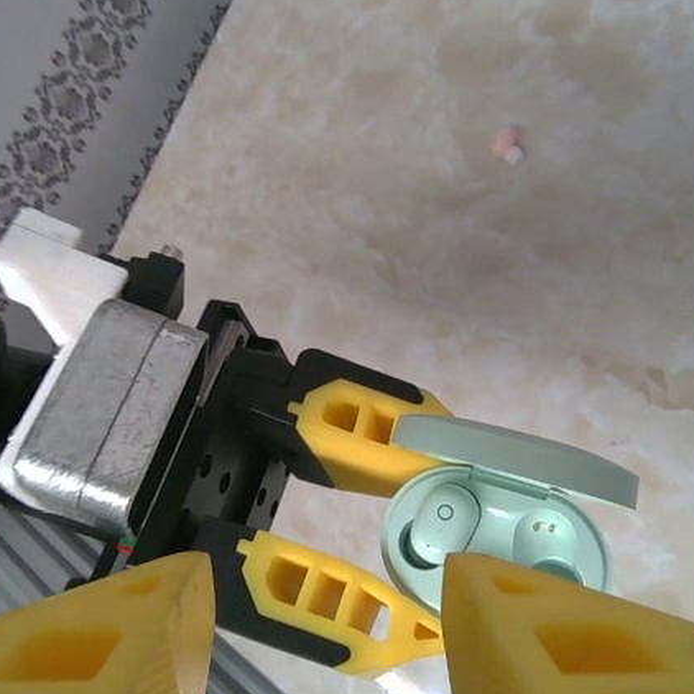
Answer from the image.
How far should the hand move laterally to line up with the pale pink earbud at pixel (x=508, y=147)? 12.6 centimeters right
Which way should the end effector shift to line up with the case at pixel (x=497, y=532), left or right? right
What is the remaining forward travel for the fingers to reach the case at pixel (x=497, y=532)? approx. 6.2 centimeters
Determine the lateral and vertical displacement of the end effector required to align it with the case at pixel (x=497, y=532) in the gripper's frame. 4.5 centimeters right, then 4.7 centimeters down
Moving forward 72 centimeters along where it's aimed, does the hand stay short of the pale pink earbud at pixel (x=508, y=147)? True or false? false
